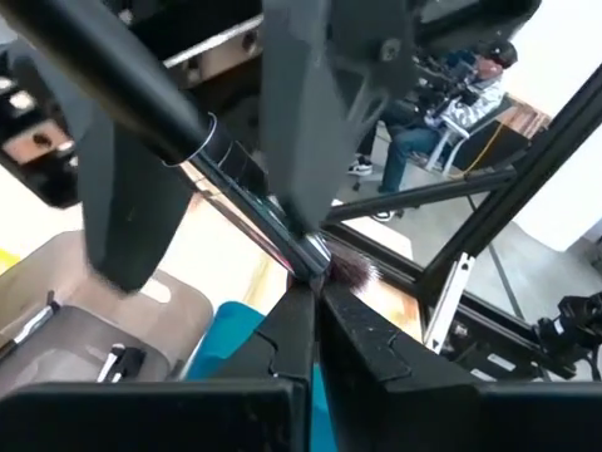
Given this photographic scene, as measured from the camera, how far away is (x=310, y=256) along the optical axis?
9.6 centimetres

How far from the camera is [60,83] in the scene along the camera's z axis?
102 mm

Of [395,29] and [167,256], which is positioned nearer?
[395,29]

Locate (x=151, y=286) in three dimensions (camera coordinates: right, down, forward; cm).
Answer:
(-12.9, 5.2, 34.1)

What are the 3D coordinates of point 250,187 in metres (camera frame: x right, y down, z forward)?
(-0.010, -0.008, 0.081)

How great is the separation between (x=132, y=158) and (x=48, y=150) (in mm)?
78

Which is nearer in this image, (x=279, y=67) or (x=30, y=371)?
(x=279, y=67)

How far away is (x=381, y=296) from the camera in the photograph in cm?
61.4

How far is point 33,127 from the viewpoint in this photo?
0.448ft

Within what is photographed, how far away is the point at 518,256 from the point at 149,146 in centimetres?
403.6

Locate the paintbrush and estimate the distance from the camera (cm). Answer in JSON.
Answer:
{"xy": [241, 176], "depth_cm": 7.9}

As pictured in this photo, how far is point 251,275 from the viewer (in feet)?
1.665

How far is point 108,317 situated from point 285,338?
13.31 inches

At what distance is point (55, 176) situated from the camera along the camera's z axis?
15.3 centimetres

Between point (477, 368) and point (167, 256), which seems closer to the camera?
point (167, 256)

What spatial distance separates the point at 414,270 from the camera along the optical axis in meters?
0.676

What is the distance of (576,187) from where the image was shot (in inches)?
148.24

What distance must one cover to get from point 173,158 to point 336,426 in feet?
0.204
